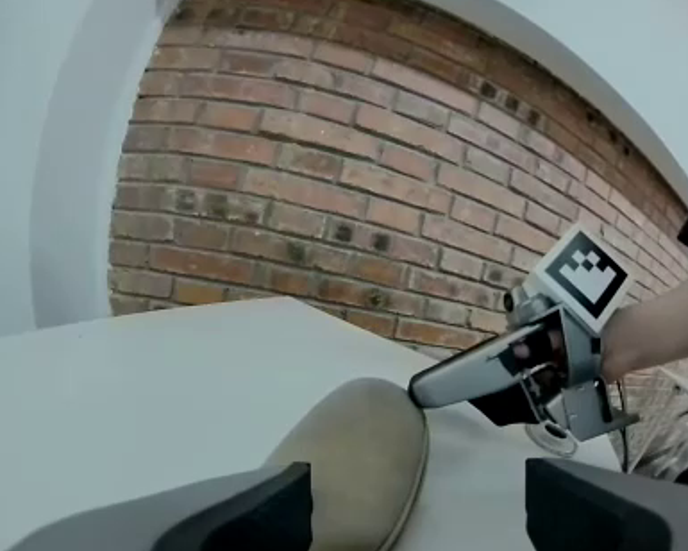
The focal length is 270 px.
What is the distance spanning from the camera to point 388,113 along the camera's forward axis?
20.99 inches

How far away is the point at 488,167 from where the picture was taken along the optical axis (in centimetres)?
55.2

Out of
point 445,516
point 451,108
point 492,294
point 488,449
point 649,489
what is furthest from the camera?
point 492,294

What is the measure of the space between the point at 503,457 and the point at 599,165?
2.795 feet

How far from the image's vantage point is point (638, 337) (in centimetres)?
12.4

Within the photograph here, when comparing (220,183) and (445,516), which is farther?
(220,183)

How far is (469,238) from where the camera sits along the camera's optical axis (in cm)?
57.2

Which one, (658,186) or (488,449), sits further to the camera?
(658,186)

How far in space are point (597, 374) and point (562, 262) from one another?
86 millimetres

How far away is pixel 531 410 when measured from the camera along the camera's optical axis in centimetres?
17.7

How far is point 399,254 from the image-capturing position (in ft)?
1.878

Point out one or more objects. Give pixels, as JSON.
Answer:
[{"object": "case", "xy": [358, 482]}]

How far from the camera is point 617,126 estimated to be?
1.583ft

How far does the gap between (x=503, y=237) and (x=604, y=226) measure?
391 millimetres

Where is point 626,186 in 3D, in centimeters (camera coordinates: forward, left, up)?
(55.9, -83.9, 34.2)

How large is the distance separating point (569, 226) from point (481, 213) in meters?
0.285

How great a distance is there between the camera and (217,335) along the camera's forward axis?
34.1 centimetres

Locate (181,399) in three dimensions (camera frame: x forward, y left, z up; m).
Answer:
(0.209, 0.143, -0.096)
